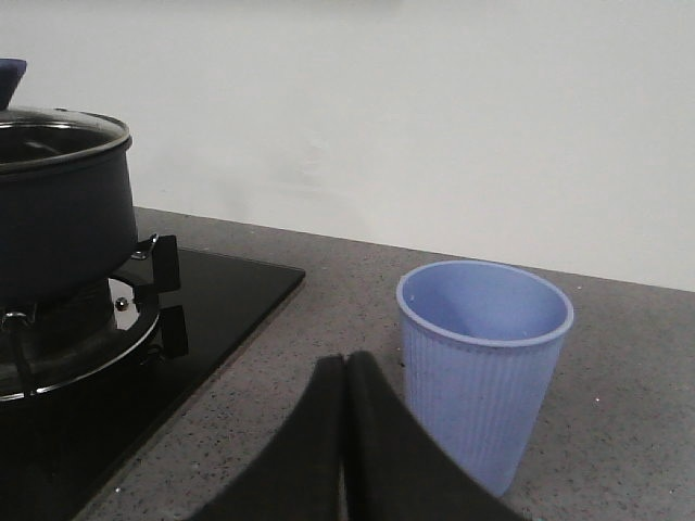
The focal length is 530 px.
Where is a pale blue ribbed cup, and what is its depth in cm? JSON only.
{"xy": [485, 326], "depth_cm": 30.2}
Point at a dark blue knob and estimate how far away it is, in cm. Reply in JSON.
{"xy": [13, 67], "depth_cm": 33.2}
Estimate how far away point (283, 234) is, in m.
0.600
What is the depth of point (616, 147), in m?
0.485
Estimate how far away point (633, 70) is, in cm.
46.0
